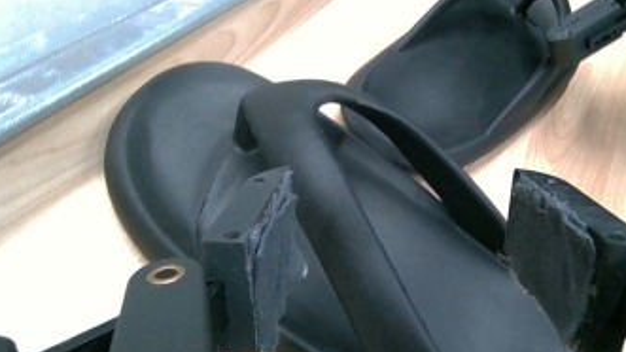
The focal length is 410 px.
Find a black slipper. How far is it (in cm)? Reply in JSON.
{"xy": [468, 76], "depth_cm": 27.9}
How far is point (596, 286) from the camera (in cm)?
7.4
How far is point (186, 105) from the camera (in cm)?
20.2
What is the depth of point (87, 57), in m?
0.215
